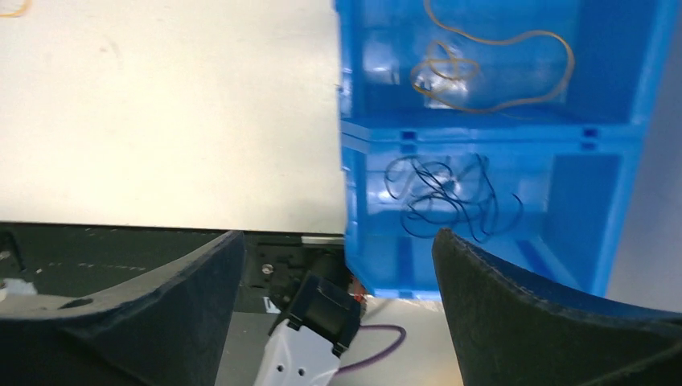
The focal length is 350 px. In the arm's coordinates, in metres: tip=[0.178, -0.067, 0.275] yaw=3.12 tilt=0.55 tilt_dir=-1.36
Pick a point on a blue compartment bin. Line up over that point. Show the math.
Blue compartment bin: at (564, 178)
Spot straight below the gripper: (366, 153)
Error right in the image ≈ 0.196 m
Error up in the image ≈ -0.036 m
Image right, in the arm's axes = (cos(yaw), sin(yaw)) = (cos(3.12), sin(3.12)) = (-1.000, 0.022)
Image up, in the arm's axes = (-sin(yaw), cos(yaw)) = (-0.022, -1.000)
Move = error right × image right + error up × image up = 0.196 × (-1.000, 0.022) + (-0.036) × (-0.022, -1.000) = (-0.195, 0.040) m
Target = tip + move = (0.178, -0.067) + (-0.195, 0.040) = (-0.017, -0.027) m
Length of the move = √((-0.195)² + 0.040²) = 0.199 m
Already lined up (within 0.02 m)? 0.199 ≥ 0.02, so no
